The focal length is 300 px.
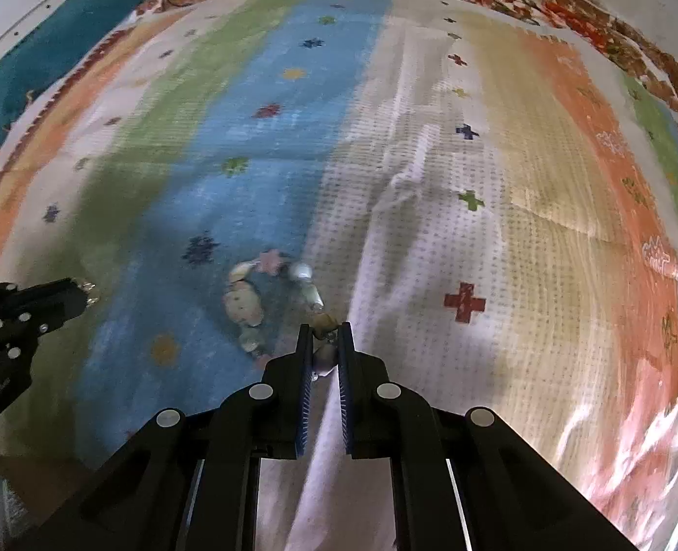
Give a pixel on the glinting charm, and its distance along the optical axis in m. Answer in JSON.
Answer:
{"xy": [88, 292], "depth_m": 0.132}

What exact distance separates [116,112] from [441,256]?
0.33m

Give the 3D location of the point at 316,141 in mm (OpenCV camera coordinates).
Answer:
(-14, -83, 173)

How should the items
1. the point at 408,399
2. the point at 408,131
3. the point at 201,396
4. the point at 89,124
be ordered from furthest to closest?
1. the point at 89,124
2. the point at 408,131
3. the point at 201,396
4. the point at 408,399

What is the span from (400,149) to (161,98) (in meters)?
0.23

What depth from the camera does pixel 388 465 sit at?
10.8 cm

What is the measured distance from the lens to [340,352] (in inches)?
3.98

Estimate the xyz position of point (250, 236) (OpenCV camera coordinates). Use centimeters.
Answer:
(-4.6, -2.0, 15.2)

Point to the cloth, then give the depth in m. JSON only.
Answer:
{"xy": [408, 178], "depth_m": 0.157}

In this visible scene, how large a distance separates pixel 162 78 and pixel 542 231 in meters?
0.36

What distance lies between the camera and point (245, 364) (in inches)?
5.05

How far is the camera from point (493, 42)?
0.23 m

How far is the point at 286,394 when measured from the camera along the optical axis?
0.253 ft

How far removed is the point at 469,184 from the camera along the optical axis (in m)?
0.15

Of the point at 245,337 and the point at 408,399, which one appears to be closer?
the point at 408,399

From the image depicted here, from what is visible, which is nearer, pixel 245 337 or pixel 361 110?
pixel 245 337

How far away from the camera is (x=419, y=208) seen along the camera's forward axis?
0.488 ft

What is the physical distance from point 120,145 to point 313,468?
0.28 meters

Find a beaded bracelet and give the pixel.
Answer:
(277, 296)

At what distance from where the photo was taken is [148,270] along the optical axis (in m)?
0.15
